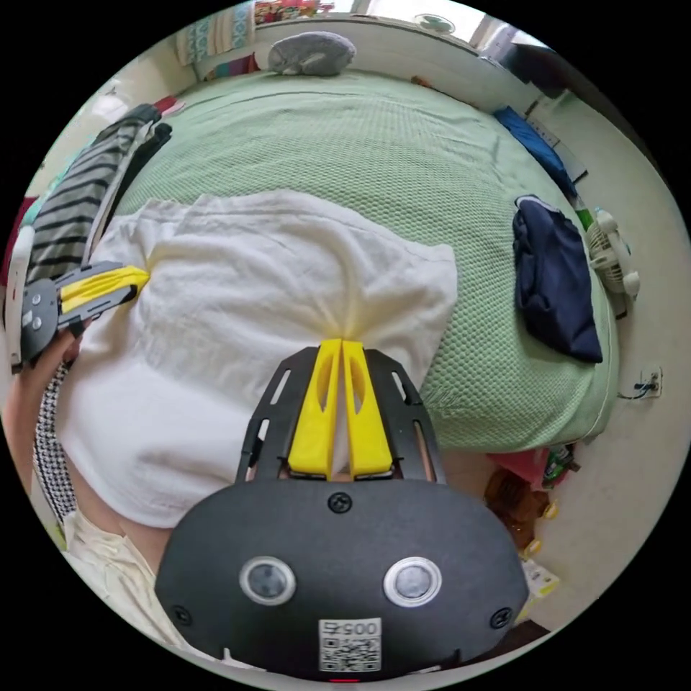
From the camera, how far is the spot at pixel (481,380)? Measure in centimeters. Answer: 19.7 cm
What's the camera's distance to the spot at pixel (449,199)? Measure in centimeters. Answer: 21.4 cm
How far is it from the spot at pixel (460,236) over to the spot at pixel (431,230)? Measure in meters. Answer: 0.043 m
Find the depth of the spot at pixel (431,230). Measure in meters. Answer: 0.205 m
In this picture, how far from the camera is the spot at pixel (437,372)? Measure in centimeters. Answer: 18.8 cm
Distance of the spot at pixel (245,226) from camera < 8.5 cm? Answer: no
